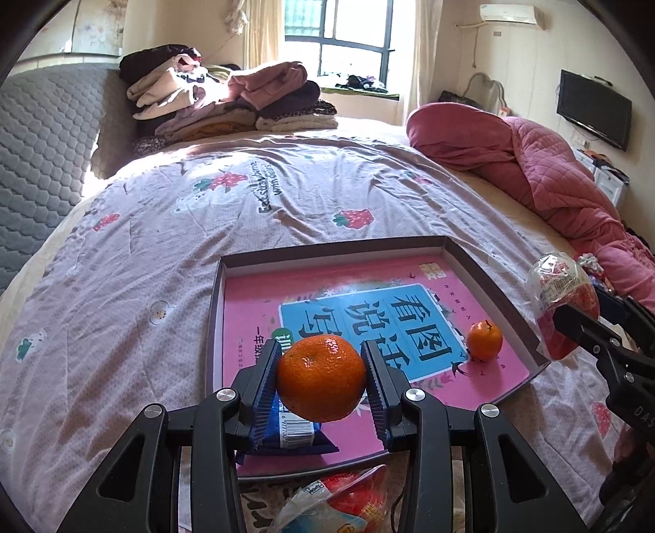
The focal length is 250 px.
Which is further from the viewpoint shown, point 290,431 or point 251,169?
point 251,169

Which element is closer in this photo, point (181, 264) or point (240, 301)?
point (240, 301)

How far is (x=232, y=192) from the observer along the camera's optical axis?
0.436 meters

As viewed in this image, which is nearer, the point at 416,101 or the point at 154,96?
the point at 154,96

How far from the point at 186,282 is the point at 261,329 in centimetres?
11.5

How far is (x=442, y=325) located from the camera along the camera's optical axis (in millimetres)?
241

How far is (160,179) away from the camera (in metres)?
0.494

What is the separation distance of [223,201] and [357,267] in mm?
275

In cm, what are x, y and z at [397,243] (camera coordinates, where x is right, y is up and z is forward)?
(9.5, 4.9, 31.5)

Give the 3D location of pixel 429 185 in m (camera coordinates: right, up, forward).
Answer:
(0.251, 0.228, 0.533)

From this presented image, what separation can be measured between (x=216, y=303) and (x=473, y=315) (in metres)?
0.273

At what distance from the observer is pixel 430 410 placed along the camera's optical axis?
0.226 ft

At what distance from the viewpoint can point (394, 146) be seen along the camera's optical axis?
0.685 m

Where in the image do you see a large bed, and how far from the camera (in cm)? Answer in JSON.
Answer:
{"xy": [287, 197], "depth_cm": 42.9}

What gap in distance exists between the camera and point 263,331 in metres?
0.231

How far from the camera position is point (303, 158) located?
1.939ft

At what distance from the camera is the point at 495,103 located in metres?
1.983

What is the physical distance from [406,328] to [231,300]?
182 mm
